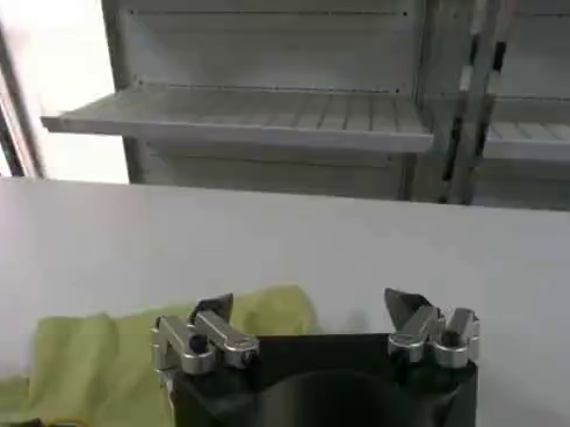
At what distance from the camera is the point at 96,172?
1738 mm

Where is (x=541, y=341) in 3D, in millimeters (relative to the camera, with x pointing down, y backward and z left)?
(73, -210, -147)

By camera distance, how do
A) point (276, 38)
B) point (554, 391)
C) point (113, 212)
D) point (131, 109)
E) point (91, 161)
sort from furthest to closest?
point (91, 161) > point (276, 38) > point (131, 109) > point (113, 212) > point (554, 391)

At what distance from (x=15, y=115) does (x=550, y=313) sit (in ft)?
6.682

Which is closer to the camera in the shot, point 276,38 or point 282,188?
point 276,38

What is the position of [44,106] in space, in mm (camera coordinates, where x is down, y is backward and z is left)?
(-449, -1657, 1007)

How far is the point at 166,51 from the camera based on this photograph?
3.871 feet

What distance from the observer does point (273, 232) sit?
1.055 feet

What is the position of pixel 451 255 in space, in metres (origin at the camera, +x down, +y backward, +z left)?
(0.032, -0.287, -0.127)

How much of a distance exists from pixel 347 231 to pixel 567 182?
1.080 m

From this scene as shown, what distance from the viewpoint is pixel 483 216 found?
0.340 meters

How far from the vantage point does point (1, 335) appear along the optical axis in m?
0.225

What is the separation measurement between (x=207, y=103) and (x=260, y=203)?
2.443ft

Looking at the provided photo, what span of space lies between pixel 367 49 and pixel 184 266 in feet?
3.201

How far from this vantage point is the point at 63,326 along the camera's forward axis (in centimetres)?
22.6

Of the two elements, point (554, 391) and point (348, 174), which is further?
point (348, 174)

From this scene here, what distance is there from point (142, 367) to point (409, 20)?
108.6cm

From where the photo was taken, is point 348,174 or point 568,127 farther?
point 348,174

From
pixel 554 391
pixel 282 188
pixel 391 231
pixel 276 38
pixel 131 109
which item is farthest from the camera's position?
pixel 282 188

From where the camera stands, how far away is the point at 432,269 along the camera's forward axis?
27.3 centimetres

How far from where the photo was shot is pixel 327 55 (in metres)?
1.095

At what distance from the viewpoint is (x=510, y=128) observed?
0.806m

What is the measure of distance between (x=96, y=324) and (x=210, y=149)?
1.073 meters
